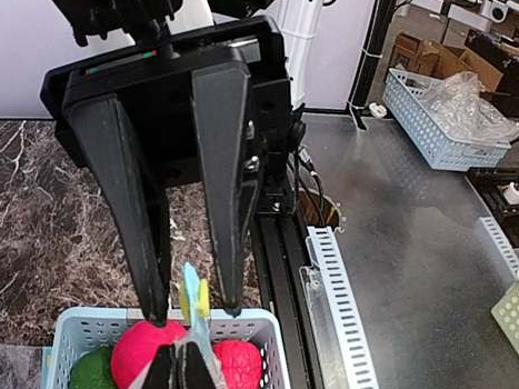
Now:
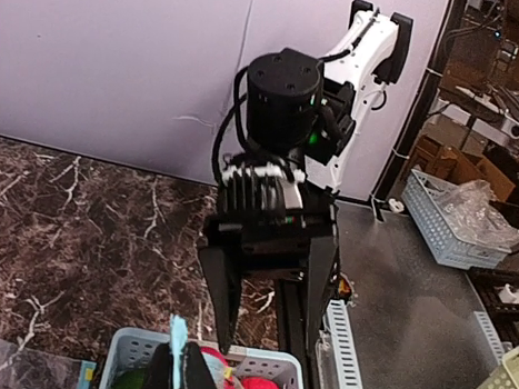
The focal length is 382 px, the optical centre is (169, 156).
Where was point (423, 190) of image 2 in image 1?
[405, 90]
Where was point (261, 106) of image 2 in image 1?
moved
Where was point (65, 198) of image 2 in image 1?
[11, 169]
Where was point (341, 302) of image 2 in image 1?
[328, 230]
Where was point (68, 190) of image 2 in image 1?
[14, 160]
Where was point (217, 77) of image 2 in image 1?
hidden
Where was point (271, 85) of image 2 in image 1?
moved
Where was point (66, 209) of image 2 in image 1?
[13, 181]
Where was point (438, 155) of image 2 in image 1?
[419, 51]
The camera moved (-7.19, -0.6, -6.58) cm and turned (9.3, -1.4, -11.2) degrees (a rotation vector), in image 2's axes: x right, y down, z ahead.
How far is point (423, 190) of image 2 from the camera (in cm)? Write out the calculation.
In image 1: (405, 90)
Lens distortion: too large to triangulate
Estimated depth ≈ 76.8 cm
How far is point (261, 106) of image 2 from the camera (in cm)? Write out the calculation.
In image 1: it moved, so can't triangulate
Estimated depth ≈ 28.0 cm
